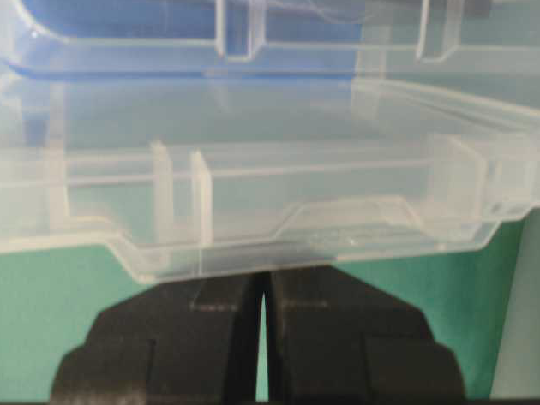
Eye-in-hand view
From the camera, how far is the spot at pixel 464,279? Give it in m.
0.349 m
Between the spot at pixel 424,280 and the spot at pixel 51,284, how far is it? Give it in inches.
8.5 in
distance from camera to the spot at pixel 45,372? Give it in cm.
29.7 cm
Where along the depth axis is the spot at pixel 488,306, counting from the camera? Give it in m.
0.359 m
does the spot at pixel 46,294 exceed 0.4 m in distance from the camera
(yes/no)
no
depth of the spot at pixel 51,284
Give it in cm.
28.6 cm
